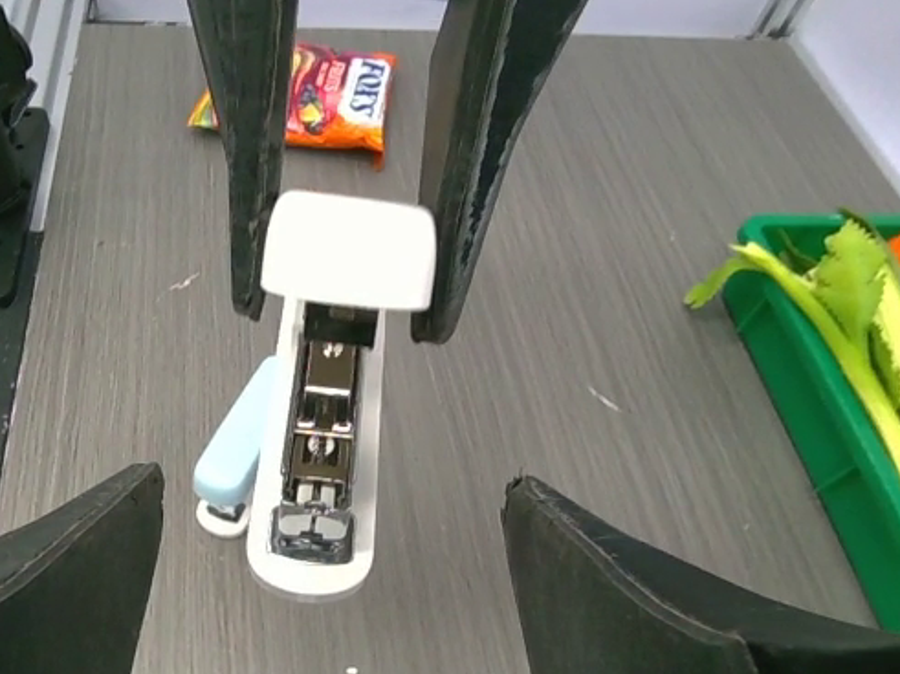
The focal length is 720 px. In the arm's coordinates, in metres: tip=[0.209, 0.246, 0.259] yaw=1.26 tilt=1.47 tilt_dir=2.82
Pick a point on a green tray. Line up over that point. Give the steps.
Green tray: pixel (856, 480)
Going straight down, the gripper lands at: (327, 500)
Offset right in the picture ≈ 0.314 m
Offset up in the picture ≈ 0.122 m
Picture right, in the arm's axes = (cos(yaw), sin(yaw)) = (cos(1.26), sin(1.26)) = (0.306, 0.952)
Picture up, in the arm's axes = (-sin(yaw), cos(yaw)) = (-0.952, 0.306)
Move = offset right · picture right + offset up · picture up = 0.314 · (0.306, 0.952) + 0.122 · (-0.952, 0.306) = (-0.020, 0.336) m
Goal = tip + move = (0.209, 0.246) + (-0.020, 0.336) = (0.189, 0.582) m
Distance to move = √((-0.020)² + 0.336²) = 0.337 m
Already lined up (within 0.02 m)? 0.337 ≥ 0.02, so no
